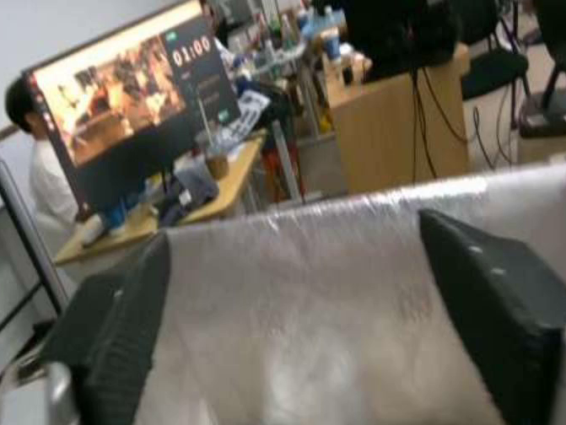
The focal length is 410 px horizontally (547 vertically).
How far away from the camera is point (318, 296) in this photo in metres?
0.289

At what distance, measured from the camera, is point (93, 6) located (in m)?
3.483

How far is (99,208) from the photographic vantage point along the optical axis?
1.257m

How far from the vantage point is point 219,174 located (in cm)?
136.1

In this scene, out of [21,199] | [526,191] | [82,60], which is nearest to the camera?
[526,191]

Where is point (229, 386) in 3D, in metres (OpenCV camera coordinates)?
(-0.042, 0.103, 0.321)

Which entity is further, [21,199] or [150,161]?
[21,199]

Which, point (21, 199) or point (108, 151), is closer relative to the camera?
point (108, 151)

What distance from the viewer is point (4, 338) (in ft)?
8.124

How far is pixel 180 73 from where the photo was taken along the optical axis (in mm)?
1351

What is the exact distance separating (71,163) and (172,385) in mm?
1063

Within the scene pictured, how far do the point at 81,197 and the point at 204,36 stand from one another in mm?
567

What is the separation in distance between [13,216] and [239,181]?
1.975 metres

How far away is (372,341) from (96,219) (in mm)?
1352

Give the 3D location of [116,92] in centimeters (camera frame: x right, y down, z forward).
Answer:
(-51.9, -28.1, 124.8)

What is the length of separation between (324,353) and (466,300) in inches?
7.81

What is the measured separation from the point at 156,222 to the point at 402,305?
3.742ft

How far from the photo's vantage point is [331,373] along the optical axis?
30.1 cm

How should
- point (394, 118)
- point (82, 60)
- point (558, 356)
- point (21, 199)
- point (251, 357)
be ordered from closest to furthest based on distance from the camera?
1. point (558, 356)
2. point (251, 357)
3. point (82, 60)
4. point (394, 118)
5. point (21, 199)

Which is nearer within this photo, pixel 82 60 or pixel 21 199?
pixel 82 60

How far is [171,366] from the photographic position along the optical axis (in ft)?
1.040

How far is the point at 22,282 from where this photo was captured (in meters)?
2.707

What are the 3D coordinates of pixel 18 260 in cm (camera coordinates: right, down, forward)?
(-180.0, 24.4, 268.0)
